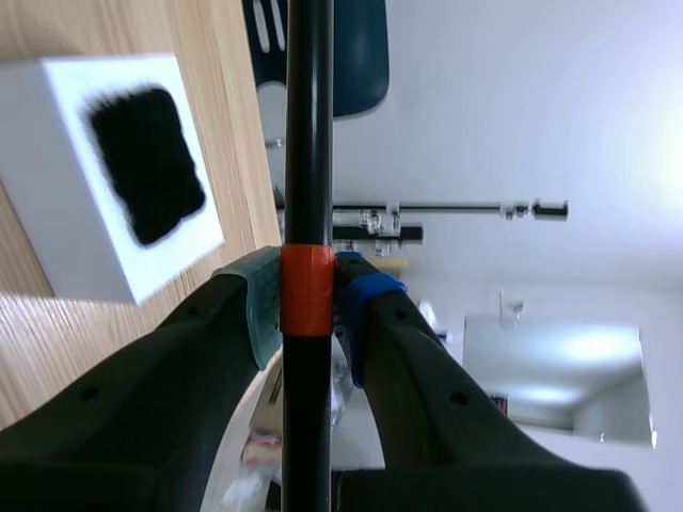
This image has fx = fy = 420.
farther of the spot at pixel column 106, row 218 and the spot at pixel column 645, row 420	spot at pixel column 645, row 420
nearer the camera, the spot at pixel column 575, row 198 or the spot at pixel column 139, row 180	spot at pixel column 139, row 180
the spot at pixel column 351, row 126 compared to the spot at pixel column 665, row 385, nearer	spot at pixel column 351, row 126
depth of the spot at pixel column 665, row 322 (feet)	8
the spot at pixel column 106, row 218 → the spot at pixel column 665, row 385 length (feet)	9
